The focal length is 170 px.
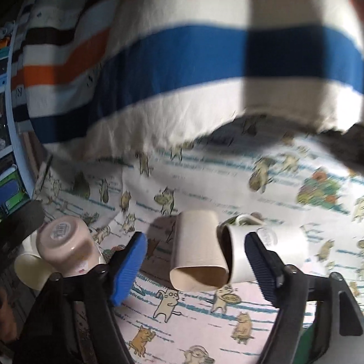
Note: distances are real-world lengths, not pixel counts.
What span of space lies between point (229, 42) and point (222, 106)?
0.071 m

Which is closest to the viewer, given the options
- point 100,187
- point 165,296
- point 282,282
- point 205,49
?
point 282,282

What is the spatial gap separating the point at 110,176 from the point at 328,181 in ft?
1.312

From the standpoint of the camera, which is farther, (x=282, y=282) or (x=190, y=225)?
(x=190, y=225)

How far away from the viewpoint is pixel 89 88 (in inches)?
9.27

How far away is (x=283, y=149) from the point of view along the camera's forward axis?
22.7 cm

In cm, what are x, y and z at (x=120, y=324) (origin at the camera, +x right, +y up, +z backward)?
(-8.5, -18.2, -15.5)

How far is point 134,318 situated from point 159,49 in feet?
0.964

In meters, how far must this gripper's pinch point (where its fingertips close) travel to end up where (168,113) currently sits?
0.105

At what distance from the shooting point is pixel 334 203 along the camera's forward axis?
0.186 m

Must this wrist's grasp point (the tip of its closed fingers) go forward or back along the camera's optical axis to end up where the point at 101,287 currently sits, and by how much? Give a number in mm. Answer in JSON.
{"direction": "back", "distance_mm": 67}

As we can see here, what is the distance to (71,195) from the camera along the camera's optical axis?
15.75 inches

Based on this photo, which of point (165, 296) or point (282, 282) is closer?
point (282, 282)

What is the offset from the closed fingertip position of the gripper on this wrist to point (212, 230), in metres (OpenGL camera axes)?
(0.027, -0.022, -0.090)

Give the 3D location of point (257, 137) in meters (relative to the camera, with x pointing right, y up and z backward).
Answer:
(0.126, 0.077, -0.264)

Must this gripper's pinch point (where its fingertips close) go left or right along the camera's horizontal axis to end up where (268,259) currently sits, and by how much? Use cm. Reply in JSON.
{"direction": "right", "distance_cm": 3.2}

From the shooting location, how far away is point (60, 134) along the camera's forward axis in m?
0.281

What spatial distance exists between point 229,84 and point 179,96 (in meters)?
0.058

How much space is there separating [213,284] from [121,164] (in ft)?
0.875

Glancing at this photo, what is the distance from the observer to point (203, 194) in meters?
0.275

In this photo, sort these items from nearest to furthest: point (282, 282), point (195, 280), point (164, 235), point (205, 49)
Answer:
point (282, 282) → point (205, 49) → point (195, 280) → point (164, 235)

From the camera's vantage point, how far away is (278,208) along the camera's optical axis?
0.232 meters

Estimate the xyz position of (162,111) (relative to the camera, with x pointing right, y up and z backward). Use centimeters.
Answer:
(-1.8, 6.1, -14.0)

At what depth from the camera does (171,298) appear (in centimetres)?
19.4

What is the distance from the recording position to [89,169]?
14.27 inches

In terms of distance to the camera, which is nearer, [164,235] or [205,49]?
[205,49]

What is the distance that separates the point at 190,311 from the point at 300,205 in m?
0.219
